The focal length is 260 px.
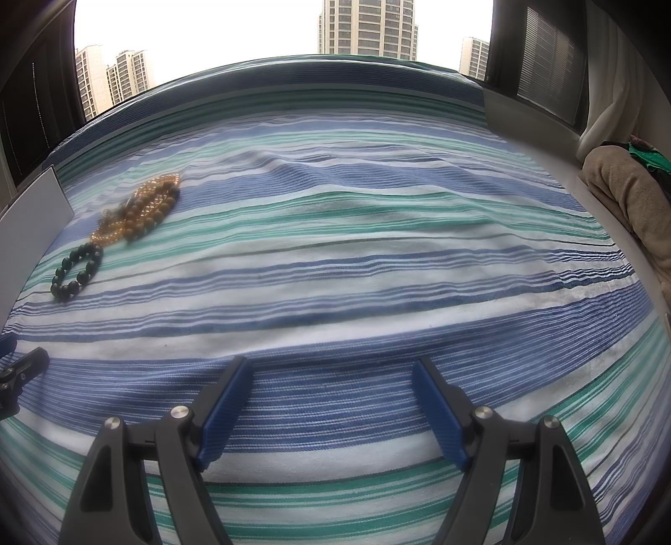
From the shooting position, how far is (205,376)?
112mm

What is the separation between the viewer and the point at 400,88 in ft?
1.374

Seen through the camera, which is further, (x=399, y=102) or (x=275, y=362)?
(x=399, y=102)

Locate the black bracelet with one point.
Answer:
[78,273]

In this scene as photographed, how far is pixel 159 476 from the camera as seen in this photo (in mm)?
76

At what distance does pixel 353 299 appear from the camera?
144 millimetres

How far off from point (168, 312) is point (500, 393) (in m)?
0.195

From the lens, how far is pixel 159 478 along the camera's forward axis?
0.075m

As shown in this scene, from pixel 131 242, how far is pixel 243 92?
0.411 metres

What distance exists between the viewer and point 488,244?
0.178 m

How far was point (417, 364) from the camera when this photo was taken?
107mm

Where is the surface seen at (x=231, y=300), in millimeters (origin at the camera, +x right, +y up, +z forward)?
(-59, -6, 143)

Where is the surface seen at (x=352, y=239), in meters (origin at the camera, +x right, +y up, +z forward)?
(0.014, 0.035, 0.176)

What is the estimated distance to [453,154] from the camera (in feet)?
0.993

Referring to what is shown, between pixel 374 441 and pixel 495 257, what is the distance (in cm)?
15.9

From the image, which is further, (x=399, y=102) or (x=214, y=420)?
(x=399, y=102)

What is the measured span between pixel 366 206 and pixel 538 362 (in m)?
0.171
